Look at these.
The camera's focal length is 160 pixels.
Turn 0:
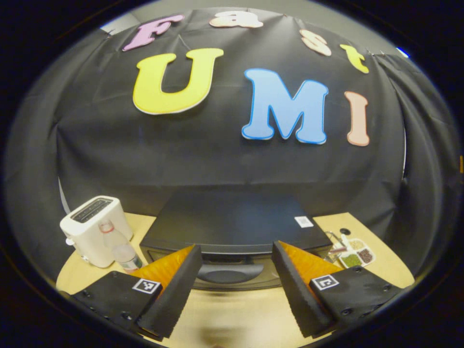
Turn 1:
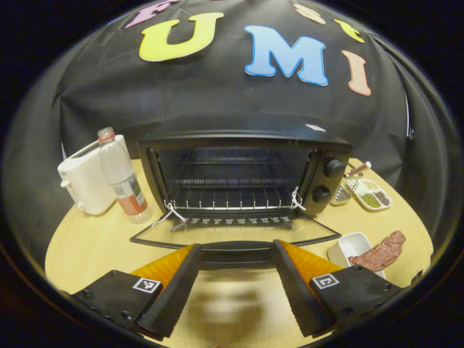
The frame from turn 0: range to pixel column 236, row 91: 45.6 centimeters
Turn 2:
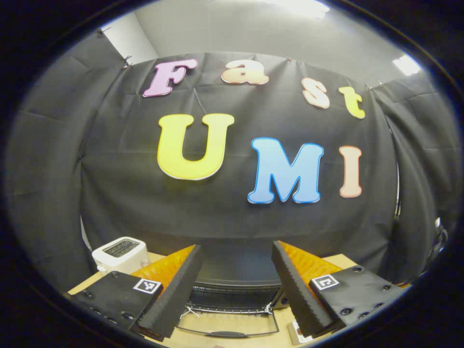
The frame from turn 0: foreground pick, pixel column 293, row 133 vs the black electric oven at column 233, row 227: The black electric oven at column 233, row 227
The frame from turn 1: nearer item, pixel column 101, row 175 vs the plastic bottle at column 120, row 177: The plastic bottle at column 120, row 177
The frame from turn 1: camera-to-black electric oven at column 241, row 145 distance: 19.7 centimeters
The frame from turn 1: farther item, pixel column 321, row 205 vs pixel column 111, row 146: Pixel column 321, row 205
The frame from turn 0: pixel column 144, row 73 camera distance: 39.5 centimeters
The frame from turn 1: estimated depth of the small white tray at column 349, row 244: 20.0 centimeters
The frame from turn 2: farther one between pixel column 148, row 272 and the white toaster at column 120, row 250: The white toaster at column 120, row 250
